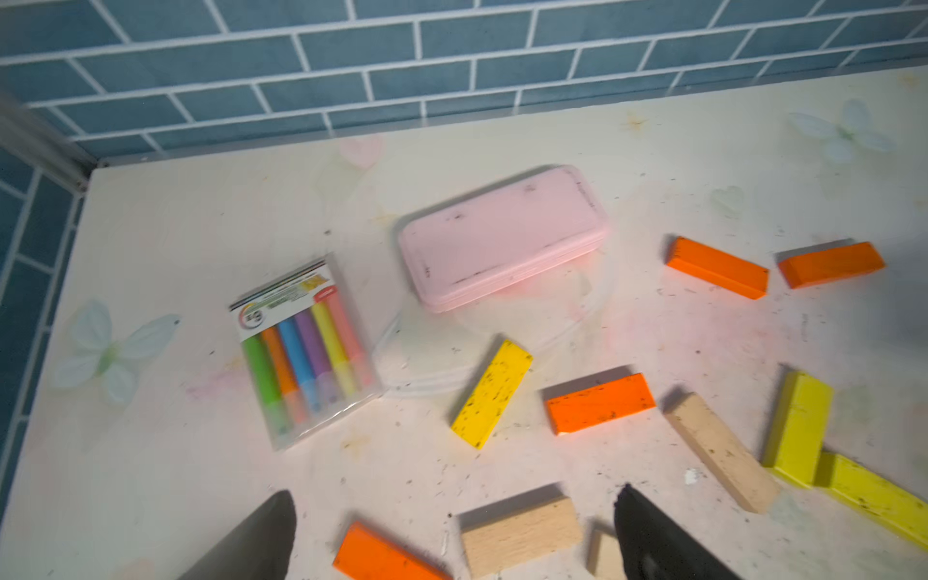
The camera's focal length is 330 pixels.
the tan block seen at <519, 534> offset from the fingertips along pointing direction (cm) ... 8.5
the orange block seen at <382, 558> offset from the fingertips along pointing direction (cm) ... 7.6
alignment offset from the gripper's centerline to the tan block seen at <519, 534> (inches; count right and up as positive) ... 2.0, -6.5
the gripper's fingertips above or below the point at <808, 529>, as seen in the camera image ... above
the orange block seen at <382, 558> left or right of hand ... left
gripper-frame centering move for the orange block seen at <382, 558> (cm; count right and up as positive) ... -5.3, -17.4
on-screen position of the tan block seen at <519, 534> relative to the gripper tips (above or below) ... below
